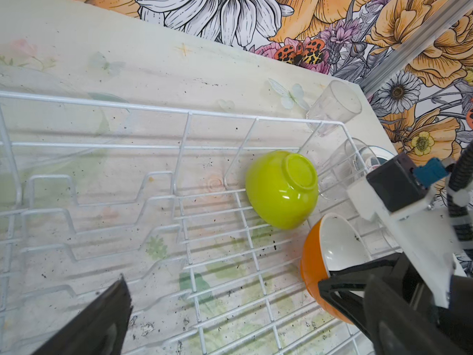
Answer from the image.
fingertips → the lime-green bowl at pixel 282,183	21.5 centimeters.
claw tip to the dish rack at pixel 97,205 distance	21.6 centimeters.
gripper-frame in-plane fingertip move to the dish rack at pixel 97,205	15.2 centimeters left / 6.3 centimeters down.
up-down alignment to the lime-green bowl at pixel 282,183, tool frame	7.4 centimeters down.
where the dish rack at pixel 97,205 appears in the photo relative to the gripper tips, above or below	Above.
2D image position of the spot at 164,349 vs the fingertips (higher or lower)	Lower.
